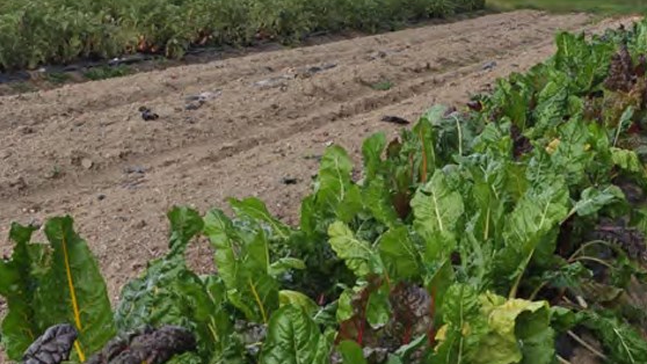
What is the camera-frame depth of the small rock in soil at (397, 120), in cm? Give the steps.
Opposite edges: (381, 117), (409, 123)
Actual size across the view: about 25.0 cm
Size in the image = sqrt((409 - 381)^2 + (123 - 117)^2) = 29 px
Focal length: about 970 px
Depth = focal length * actual size / size in the image = 970 * 25.0 / 29 = 836.2 cm
